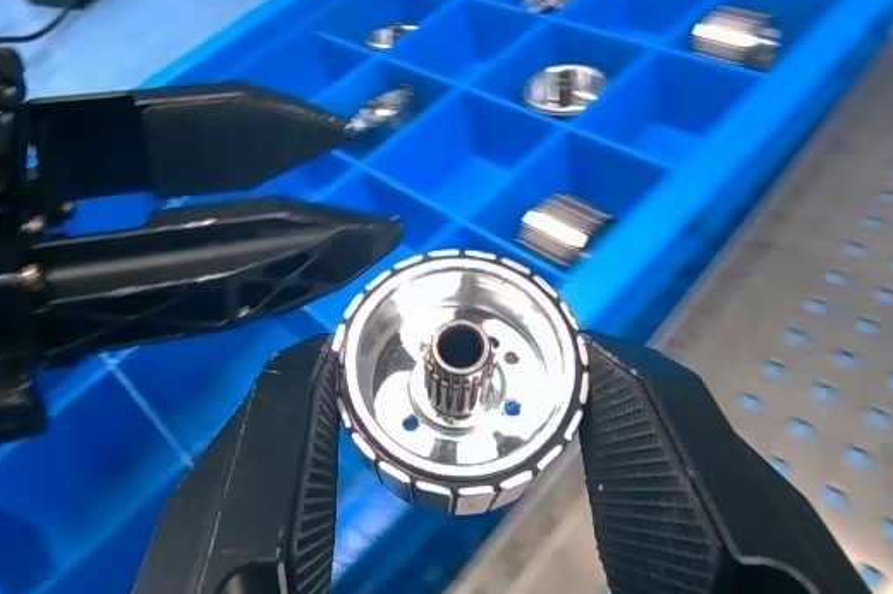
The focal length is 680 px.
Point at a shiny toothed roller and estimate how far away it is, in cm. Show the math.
Position in the image: (461, 351)
Edge pixels: (370, 464), (550, 285)
Apparent span = √((550 − 370)² + (464 − 285)²) = 254 px
Actual span ≈ 3.9 cm
Distance = focal length × actual span ÷ apparent span = 680 × 3.9 ÷ 254 = 10.4 cm
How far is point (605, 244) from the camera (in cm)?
18.6
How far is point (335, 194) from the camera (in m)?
0.257
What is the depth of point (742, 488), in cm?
6.6
